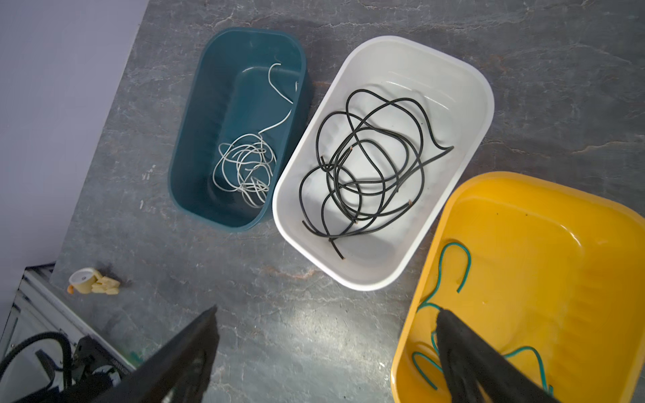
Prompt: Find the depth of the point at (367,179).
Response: I'd say 11.9 inches.

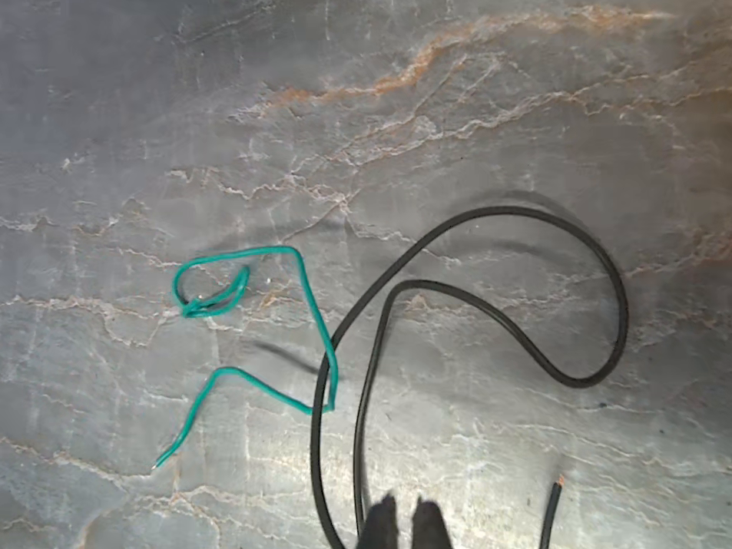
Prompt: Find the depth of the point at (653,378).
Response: I'd say 7.3 inches.

